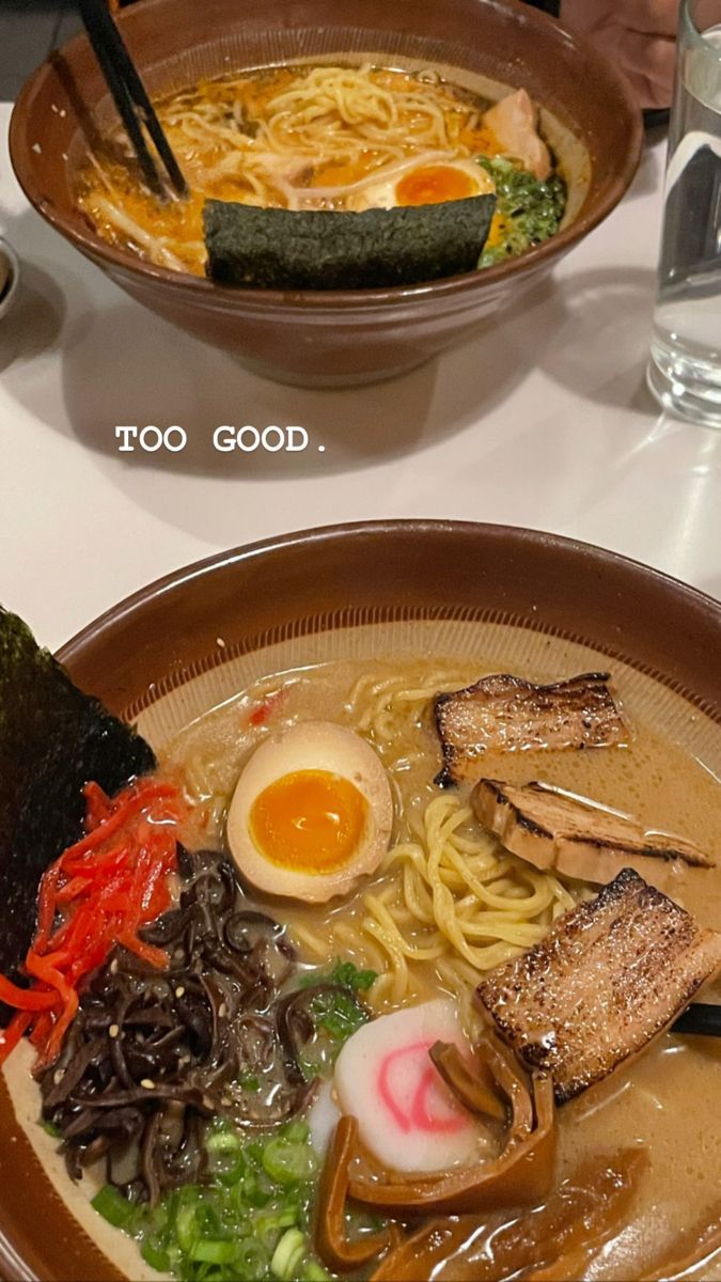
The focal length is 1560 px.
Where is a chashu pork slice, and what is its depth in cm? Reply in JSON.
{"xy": [579, 835], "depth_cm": 45.3}
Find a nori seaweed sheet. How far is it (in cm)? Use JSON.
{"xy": [344, 245], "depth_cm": 51.4}
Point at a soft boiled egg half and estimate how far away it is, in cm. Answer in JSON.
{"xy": [311, 813], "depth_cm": 47.9}
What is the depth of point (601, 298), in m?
0.641
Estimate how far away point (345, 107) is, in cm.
66.7
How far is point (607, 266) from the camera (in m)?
0.654
